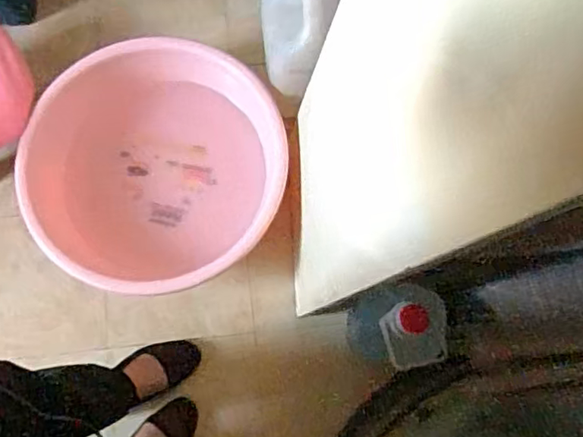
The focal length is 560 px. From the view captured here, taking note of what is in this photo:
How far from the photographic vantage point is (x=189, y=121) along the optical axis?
1.18 m

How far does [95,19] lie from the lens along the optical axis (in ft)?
4.29

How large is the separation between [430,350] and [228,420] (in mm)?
459

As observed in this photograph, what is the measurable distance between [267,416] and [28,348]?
1.625 ft

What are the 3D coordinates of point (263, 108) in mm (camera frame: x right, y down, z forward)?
(-57, -226, 1147)

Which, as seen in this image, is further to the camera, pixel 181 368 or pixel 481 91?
pixel 181 368

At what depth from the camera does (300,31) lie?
965 millimetres

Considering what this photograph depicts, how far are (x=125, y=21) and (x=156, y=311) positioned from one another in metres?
0.68

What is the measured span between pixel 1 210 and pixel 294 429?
2.500 feet

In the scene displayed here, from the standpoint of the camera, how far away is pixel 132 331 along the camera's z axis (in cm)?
114.1

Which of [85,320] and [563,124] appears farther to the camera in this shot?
[85,320]

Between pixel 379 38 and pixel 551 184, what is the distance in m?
0.32

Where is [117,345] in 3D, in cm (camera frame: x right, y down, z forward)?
(-35.0, 25.5, 112.7)

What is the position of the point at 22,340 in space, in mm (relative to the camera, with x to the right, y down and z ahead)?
(-540, 245, 1127)

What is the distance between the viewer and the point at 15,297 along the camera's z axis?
3.783 ft

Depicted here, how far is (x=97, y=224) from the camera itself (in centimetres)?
116.3

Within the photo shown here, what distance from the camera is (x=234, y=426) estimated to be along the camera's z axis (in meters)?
1.09

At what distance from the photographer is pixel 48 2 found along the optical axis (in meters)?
1.33

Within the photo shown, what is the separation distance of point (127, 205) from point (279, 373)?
0.47 meters

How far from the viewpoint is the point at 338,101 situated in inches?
34.74

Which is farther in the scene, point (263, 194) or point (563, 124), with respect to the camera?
point (263, 194)

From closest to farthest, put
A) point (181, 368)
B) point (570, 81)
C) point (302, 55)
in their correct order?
1. point (570, 81)
2. point (302, 55)
3. point (181, 368)

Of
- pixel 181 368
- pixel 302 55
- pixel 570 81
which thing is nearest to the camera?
pixel 570 81
